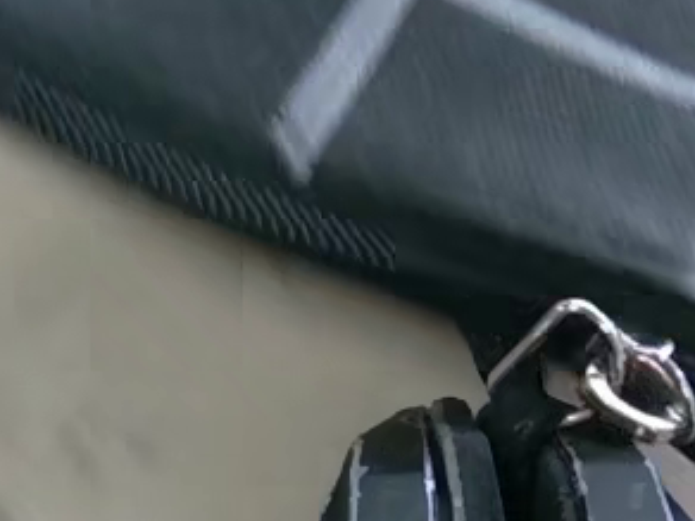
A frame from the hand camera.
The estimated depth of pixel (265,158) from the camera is 10 centimetres.
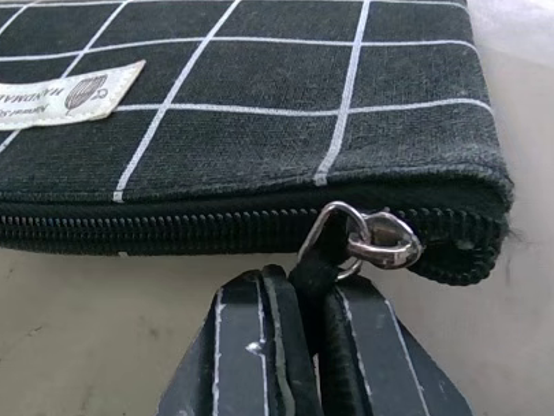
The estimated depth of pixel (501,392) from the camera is 11 centimetres.
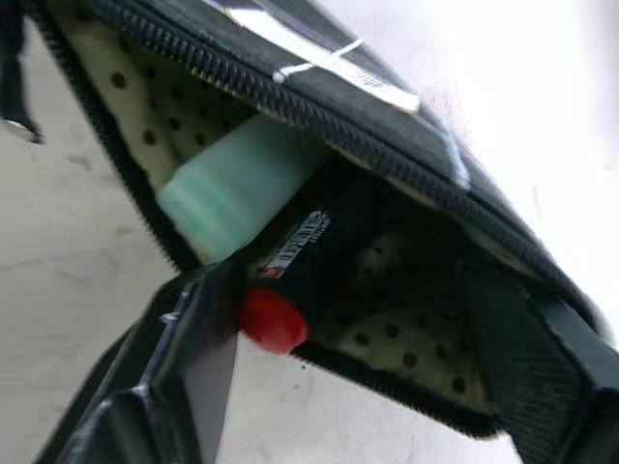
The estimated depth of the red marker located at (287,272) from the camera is 9 centimetres.
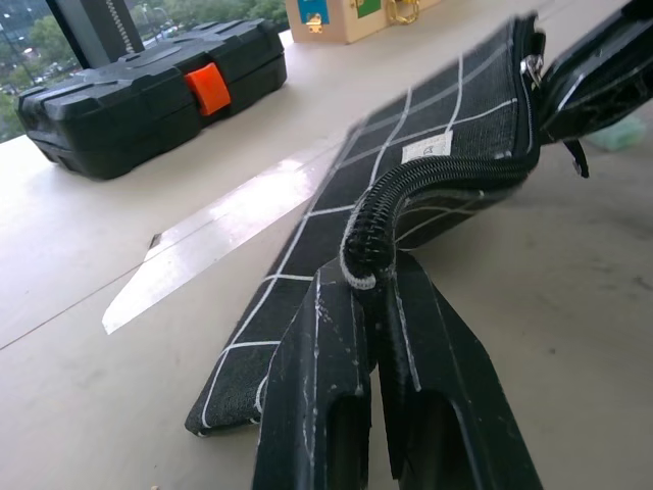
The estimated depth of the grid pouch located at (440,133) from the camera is 17 centimetres.
